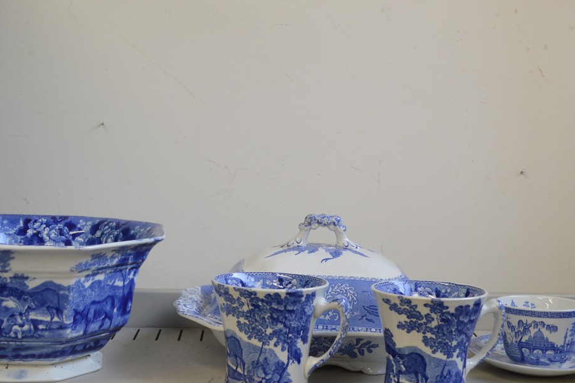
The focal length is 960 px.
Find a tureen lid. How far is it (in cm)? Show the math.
Location: (322, 256)
Endpoints: (239, 262), (400, 268)
Span in the image = sqrt((400 - 239)^2 + (268 - 262)^2) = 161 px
Physical span: about 17.0 cm
Distance from the camera = focal length * physical span / span in the image = 960 * 17.0 / 161 = 101.4 cm
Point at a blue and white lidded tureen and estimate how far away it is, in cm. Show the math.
Location: (341, 280)
Endpoints: (186, 290), (403, 280)
Span in the image = sqrt((403 - 186)^2 + (290 - 280)^2) = 217 px
Physical span: about 22.5 cm
Distance from the camera = focal length * physical span / span in the image = 960 * 22.5 / 217 = 99.5 cm
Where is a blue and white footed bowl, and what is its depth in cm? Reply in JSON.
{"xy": [27, 281], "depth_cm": 86.6}
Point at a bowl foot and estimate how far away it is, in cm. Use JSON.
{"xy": [27, 369], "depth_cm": 90.5}
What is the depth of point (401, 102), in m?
1.273
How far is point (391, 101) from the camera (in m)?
1.271
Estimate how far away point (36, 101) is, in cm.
121.9
